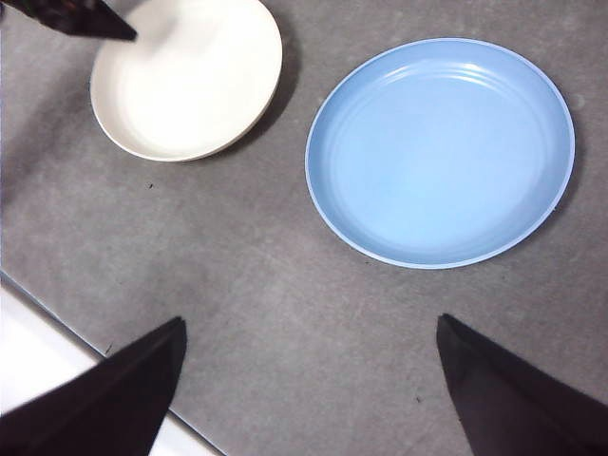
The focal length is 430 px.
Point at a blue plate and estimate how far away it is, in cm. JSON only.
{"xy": [441, 153], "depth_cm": 35.0}
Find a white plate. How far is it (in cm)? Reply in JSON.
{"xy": [190, 82], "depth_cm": 45.3}
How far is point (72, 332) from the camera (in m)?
0.40
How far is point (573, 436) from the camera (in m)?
0.07
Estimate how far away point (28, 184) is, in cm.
48.1
